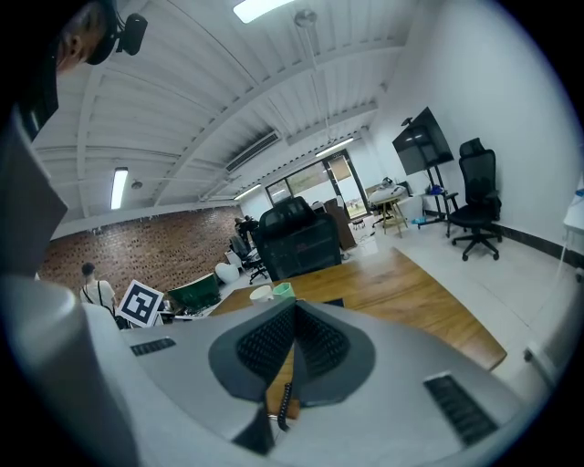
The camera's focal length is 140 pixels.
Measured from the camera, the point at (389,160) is 281.2 centimetres away.
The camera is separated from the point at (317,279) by 58.4 centimetres.
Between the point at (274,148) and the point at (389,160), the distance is 279.2 centimetres.
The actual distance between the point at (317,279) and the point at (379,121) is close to 377.5 centimetres.
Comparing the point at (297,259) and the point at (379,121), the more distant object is the point at (379,121).
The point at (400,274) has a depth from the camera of 37.2 centimetres.
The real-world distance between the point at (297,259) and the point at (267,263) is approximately 18.1 centimetres.
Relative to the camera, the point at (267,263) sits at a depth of 79.0 centimetres.
